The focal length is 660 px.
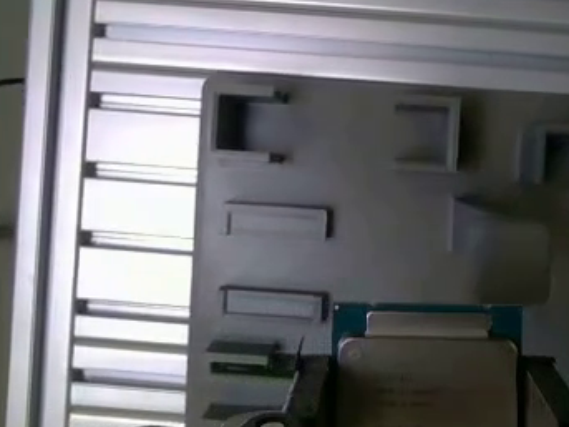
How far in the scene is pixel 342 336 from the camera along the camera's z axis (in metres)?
0.160

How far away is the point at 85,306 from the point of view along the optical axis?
0.401 meters

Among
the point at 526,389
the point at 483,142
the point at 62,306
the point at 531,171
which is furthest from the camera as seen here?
the point at 62,306

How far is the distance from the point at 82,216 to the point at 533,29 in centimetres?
27.9

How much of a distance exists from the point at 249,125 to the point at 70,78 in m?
0.108

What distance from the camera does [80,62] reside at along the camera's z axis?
38.8 centimetres

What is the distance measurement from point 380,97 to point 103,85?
6.24 inches

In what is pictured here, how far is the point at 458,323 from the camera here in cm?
15.6

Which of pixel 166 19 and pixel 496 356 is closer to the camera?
pixel 496 356

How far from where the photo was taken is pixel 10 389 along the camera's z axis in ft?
1.335

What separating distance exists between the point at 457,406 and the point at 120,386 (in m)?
0.287

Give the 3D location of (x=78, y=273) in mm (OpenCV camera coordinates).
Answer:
(-117, 34, 399)

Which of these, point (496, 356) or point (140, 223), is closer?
point (496, 356)

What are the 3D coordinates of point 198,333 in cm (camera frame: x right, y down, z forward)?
(-4.7, 6.7, 38.2)

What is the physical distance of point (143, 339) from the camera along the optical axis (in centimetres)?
39.6

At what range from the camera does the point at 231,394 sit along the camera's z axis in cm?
38.1

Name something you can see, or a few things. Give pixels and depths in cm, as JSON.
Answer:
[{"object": "grey fixture plate", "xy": [374, 190], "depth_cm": 36.3}]

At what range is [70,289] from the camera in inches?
15.72
